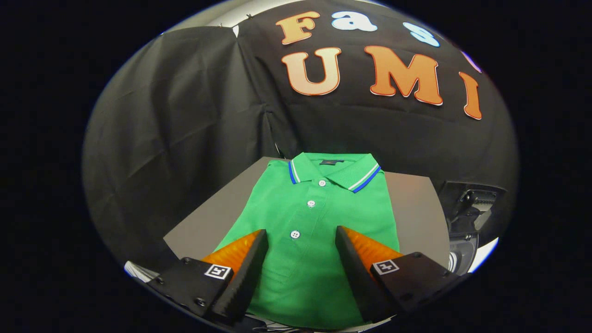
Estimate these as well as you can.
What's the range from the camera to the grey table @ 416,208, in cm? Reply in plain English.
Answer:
The grey table @ 416,208 appears at a camera distance of 17.8 cm.
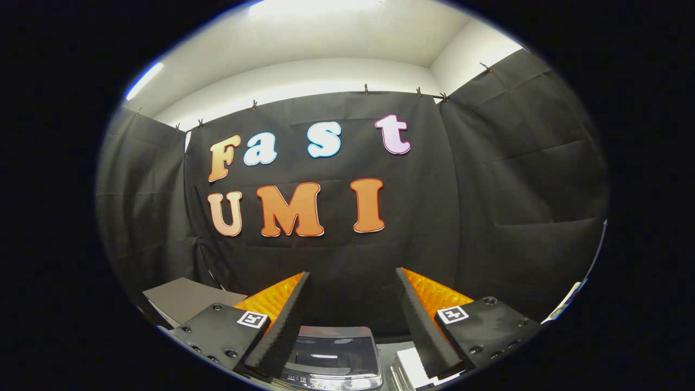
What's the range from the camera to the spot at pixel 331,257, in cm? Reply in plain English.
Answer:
The spot at pixel 331,257 appears at a camera distance of 92.1 cm.
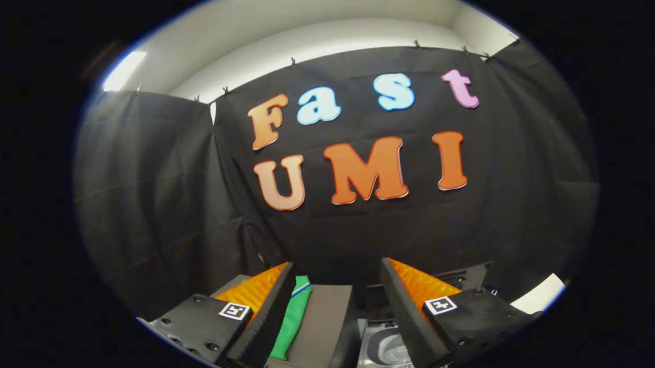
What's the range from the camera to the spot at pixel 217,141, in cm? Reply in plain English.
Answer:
The spot at pixel 217,141 appears at a camera distance of 117.4 cm.
